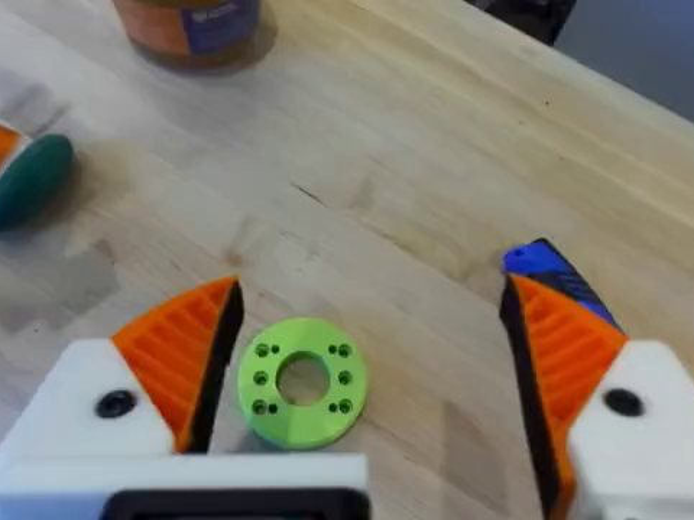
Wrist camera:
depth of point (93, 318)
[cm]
38.4 cm.
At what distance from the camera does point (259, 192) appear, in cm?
44.4 cm.
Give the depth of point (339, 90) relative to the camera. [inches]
19.8 in.
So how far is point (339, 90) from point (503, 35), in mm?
205 mm.
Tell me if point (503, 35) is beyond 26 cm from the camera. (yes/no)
Yes.
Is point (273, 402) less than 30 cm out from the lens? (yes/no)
No.
